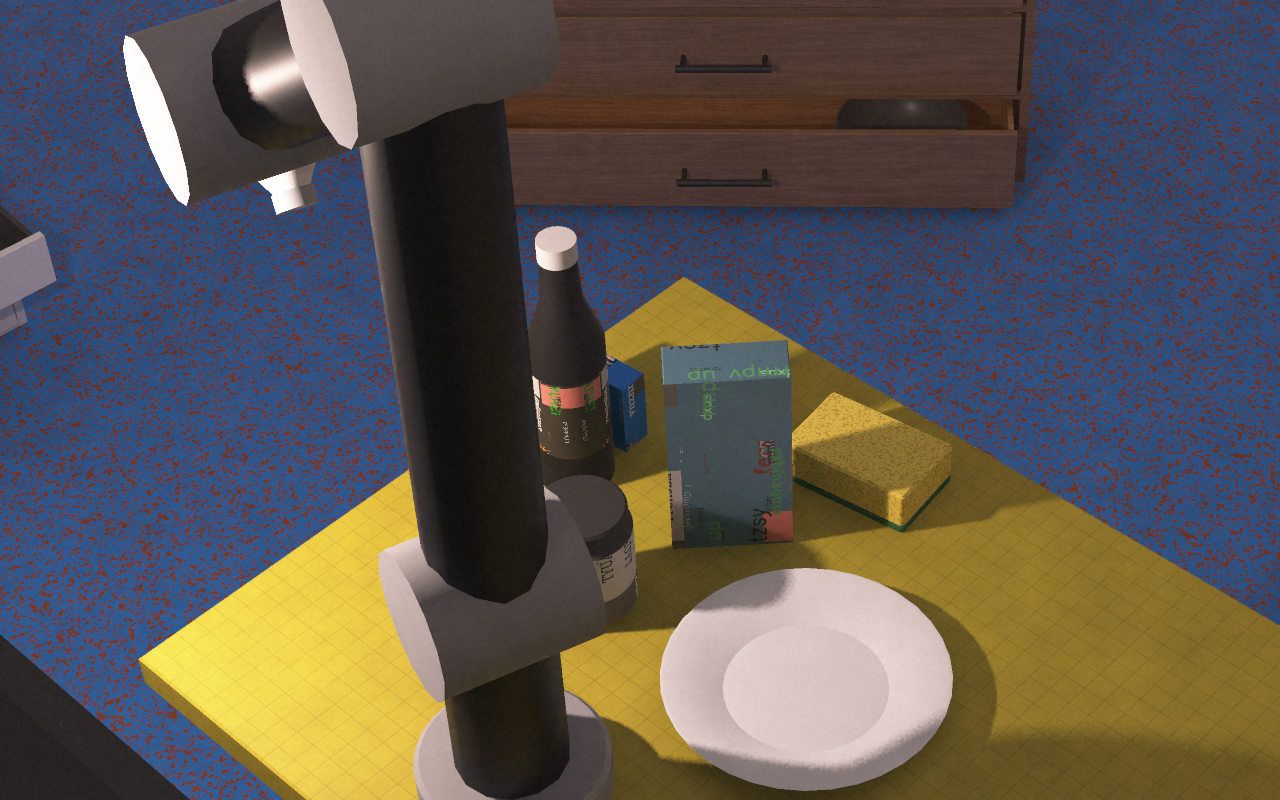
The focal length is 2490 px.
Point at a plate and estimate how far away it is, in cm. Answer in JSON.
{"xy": [806, 679], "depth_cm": 177.2}
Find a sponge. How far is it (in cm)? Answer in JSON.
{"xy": [869, 461], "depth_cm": 188.2}
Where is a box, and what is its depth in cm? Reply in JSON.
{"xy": [729, 443], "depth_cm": 180.4}
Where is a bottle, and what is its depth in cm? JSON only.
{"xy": [568, 367], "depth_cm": 183.4}
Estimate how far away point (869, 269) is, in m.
3.564
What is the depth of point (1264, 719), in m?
1.730
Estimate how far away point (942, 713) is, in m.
1.726
